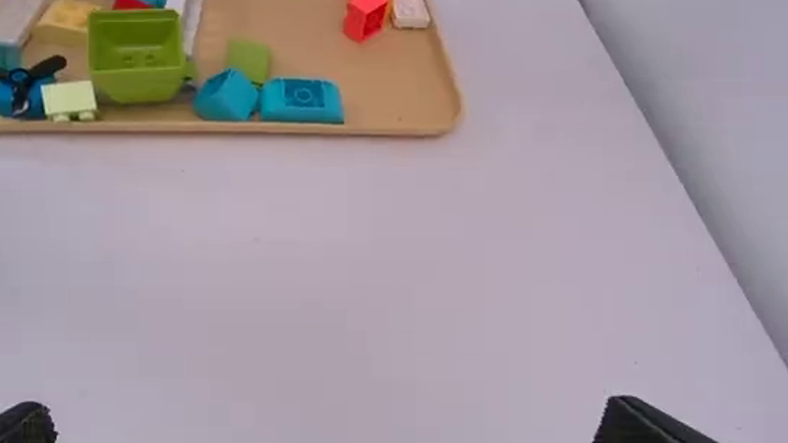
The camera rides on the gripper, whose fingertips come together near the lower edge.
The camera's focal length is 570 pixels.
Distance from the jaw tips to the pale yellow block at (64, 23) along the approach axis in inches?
15.2
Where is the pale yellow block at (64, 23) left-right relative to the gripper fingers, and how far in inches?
left: 8.0
